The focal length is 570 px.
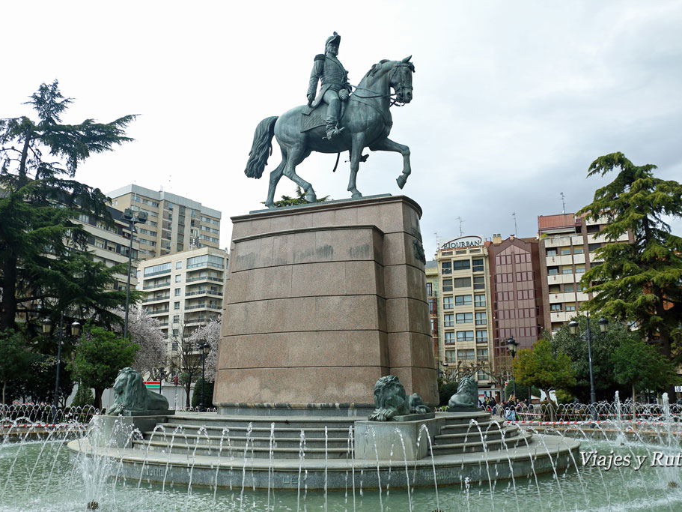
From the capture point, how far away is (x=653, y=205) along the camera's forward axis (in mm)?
31658

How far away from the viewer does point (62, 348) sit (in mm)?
28021

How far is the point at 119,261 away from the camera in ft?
212

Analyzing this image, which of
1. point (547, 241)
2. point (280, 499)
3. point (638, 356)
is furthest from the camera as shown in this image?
point (547, 241)

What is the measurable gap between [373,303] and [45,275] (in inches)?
887

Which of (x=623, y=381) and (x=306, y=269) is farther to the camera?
(x=623, y=381)

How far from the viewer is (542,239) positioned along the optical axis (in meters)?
69.0

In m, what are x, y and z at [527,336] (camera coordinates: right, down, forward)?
(21.83, 9.38, 67.04)

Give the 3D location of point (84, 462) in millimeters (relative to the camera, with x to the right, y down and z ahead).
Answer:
(-4478, 3614, 9999)

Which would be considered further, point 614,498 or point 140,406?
point 140,406

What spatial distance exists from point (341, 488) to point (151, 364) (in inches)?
1655

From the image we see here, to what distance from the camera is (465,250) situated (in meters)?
73.8

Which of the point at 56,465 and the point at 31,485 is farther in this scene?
the point at 56,465

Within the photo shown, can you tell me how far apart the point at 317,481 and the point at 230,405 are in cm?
398

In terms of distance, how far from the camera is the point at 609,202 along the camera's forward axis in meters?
33.7

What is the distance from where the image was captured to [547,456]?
988 centimetres

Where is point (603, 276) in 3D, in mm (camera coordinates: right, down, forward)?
(15013, 1197, 32716)

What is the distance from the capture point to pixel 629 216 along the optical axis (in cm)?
3156

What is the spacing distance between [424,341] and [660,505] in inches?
226

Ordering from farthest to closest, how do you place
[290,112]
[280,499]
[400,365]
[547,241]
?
[547,241]
[290,112]
[400,365]
[280,499]

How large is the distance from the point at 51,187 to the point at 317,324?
26.1 metres

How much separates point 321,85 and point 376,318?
19.7ft

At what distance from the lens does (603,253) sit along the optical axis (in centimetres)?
3287
